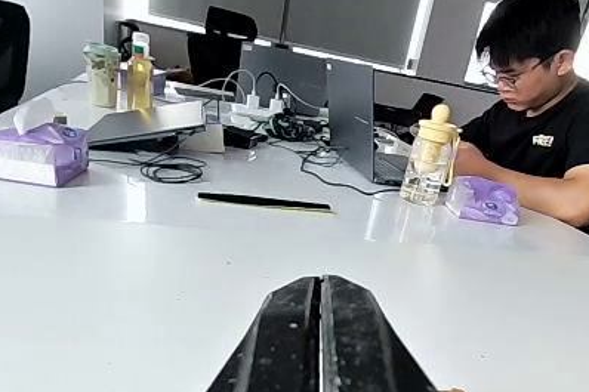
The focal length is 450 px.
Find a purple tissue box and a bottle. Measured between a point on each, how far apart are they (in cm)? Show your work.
Purple tissue box: pixel (48, 156), depth ≈ 60.4 cm
Bottle: pixel (429, 170), depth ≈ 85.6 cm
Offset across the image ≈ 58.3 cm
Depth offset = 85.6 - 60.4 = 25.2 cm
Distance = sqrt(offset across the image^2 + depth offset^2) = sqrt(58.3^2 + 25.2^2) = 63.5 cm
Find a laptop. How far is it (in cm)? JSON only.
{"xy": [349, 83], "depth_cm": 97.6}
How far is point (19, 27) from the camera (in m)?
1.42
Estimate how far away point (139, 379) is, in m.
0.32
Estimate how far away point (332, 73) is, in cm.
108.1
